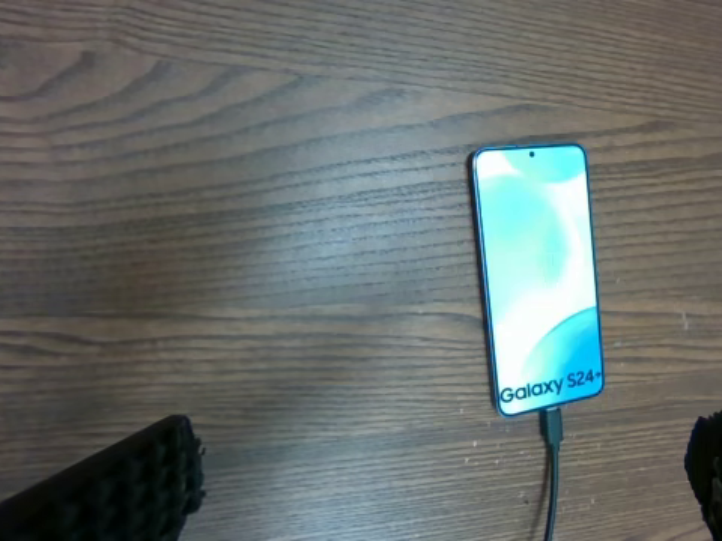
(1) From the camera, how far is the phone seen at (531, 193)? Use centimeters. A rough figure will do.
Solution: About 28 centimeters
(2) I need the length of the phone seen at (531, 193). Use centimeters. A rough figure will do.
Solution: About 16 centimeters
